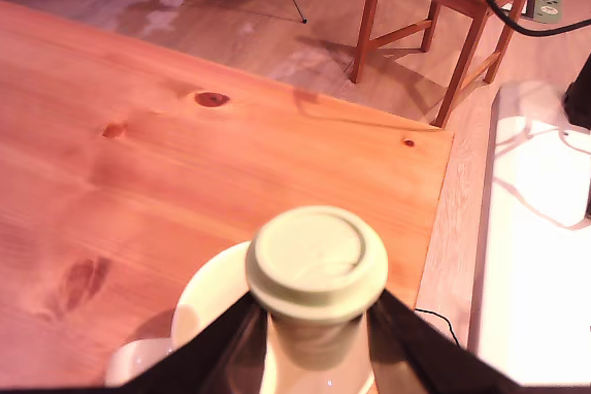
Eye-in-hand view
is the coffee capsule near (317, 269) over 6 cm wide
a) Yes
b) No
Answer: b
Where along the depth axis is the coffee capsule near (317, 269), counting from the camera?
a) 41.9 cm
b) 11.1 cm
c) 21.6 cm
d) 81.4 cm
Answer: b
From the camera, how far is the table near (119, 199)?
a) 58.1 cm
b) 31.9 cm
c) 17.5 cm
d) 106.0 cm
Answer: b
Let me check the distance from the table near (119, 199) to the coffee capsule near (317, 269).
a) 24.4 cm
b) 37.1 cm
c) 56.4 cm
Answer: a
